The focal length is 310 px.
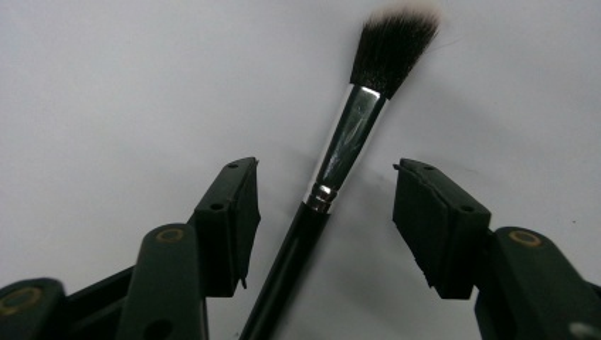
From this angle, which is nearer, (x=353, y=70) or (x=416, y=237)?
(x=416, y=237)

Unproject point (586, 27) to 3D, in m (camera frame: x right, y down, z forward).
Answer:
(0.106, -0.053, 0.114)

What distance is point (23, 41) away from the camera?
0.13m

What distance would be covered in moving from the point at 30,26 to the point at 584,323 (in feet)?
0.62

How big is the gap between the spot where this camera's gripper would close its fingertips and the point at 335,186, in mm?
4

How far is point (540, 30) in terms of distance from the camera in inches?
4.53

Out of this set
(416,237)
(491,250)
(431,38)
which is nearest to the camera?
(491,250)

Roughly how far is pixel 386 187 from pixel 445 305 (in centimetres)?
5.5

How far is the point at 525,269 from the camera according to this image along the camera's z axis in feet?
0.18

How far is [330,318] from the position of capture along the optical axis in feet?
0.42

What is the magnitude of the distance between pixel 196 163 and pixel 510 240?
0.11 meters

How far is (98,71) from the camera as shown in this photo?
0.12 metres

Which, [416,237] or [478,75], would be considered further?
[478,75]

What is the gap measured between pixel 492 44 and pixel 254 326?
0.14 meters

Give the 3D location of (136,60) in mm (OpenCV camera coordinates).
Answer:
(-66, -44, 124)

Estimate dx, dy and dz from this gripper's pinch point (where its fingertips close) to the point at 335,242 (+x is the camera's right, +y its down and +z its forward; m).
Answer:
(0.005, 0.023, 0.013)

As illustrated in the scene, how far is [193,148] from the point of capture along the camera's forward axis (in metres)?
0.12

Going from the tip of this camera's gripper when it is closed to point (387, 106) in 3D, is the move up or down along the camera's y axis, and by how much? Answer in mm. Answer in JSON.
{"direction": "up", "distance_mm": 31}

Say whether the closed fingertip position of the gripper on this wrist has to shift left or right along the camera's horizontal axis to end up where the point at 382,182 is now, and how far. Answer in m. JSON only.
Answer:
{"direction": "right", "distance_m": 0.024}

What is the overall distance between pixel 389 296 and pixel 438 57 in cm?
9.7

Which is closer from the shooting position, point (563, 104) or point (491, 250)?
point (491, 250)

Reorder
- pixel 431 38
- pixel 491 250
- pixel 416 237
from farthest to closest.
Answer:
1. pixel 431 38
2. pixel 416 237
3. pixel 491 250

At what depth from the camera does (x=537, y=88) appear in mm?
116

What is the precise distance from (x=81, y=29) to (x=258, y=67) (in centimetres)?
7.4

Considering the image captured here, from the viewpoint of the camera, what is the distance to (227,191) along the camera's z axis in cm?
7.6

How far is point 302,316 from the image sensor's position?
0.13 meters

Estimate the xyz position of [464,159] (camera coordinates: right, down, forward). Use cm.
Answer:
(6.4, -0.4, 12.0)
